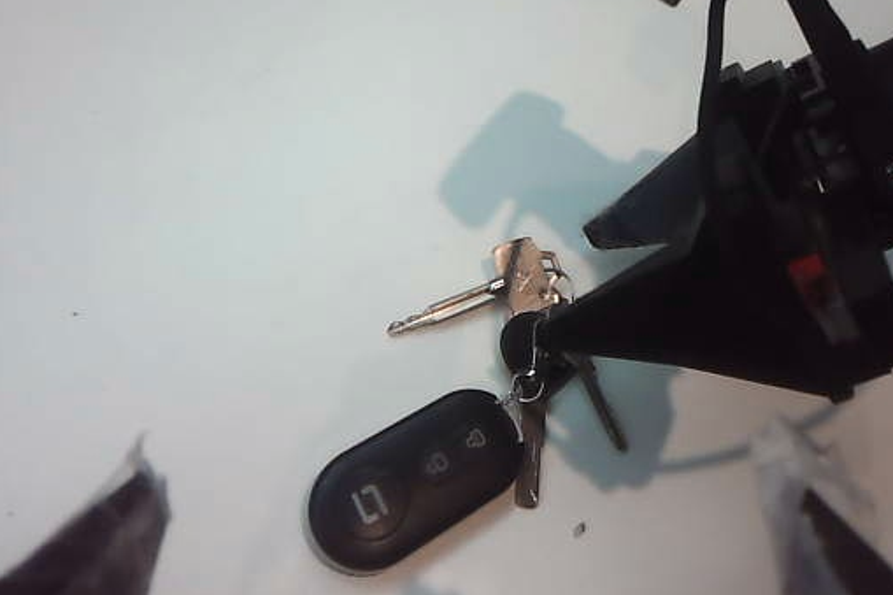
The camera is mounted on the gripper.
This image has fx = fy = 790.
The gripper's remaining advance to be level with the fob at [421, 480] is 10 centimetres.
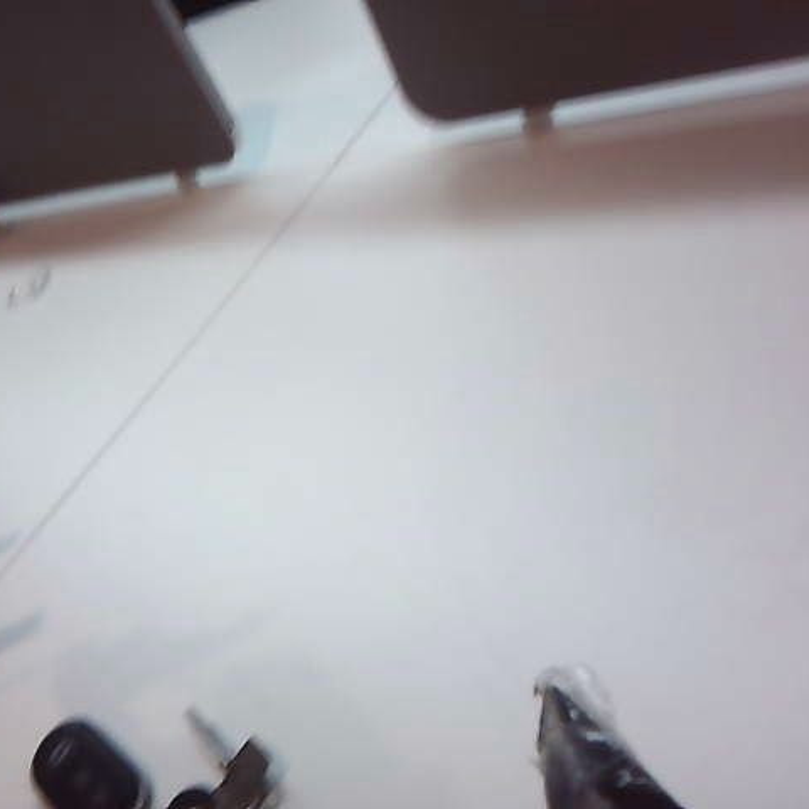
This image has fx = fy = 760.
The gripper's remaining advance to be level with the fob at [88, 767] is 14 centimetres.
